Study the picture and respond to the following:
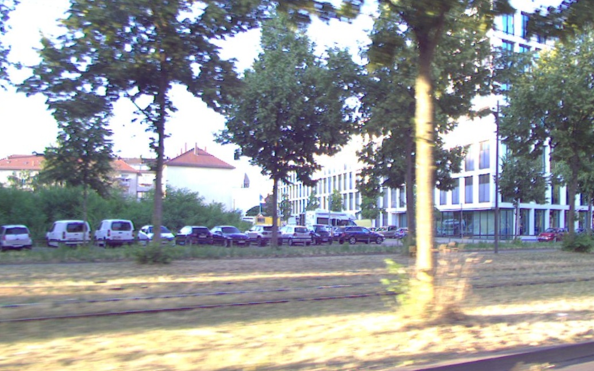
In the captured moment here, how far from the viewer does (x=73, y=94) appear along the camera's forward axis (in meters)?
15.0

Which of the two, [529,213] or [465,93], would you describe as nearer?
[465,93]

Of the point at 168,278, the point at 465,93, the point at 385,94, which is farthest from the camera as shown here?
the point at 465,93

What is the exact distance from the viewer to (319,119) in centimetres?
2972

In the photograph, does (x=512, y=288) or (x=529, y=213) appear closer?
(x=512, y=288)

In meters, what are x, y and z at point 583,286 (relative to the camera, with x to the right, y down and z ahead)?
(5.79, 1.96, 11.43)

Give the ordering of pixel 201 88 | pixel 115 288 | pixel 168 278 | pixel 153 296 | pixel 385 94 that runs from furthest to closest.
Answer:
pixel 385 94
pixel 201 88
pixel 168 278
pixel 115 288
pixel 153 296

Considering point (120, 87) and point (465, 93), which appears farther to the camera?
point (465, 93)

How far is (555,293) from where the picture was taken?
9.98 meters

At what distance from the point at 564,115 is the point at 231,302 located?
21.5 m

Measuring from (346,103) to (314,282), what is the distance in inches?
458

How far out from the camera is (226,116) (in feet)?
94.1

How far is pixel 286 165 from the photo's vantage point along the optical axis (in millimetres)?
31300

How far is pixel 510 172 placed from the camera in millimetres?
41048

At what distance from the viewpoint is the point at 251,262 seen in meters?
16.4

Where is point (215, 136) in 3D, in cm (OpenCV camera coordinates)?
(-454, -259, 3156)

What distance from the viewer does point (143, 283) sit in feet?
37.1

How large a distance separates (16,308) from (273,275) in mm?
6084

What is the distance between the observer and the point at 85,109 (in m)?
15.4

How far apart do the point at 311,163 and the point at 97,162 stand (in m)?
11.8

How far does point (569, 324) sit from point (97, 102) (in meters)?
13.0

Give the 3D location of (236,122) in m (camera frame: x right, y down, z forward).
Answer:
(-3.12, -3.10, 29.36)

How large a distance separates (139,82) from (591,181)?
126ft
